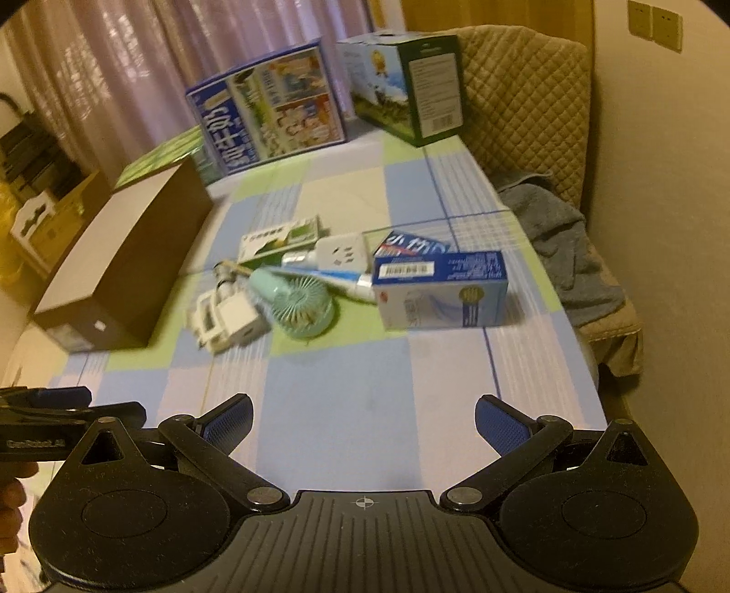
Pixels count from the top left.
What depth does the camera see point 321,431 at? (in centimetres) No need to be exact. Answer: 29 centimetres, roughly.
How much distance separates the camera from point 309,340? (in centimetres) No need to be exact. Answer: Looks like 36 centimetres.
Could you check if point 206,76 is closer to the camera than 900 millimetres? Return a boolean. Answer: False
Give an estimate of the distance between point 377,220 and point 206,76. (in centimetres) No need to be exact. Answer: About 140 centimetres.
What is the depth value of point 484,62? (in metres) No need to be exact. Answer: Roughly 0.56 metres.
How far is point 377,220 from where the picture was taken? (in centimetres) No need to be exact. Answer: The camera is 46 centimetres from point 377,220.
